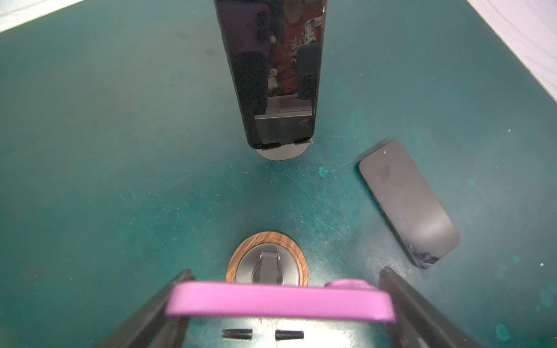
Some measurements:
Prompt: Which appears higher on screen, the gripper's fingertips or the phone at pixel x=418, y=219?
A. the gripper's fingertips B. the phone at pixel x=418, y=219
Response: B. the phone at pixel x=418, y=219

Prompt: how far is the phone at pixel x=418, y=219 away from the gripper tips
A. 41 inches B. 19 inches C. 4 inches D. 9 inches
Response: D. 9 inches

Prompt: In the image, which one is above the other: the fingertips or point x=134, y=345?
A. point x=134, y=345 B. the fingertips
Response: B. the fingertips

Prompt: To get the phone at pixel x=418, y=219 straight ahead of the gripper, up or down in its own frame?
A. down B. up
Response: A. down

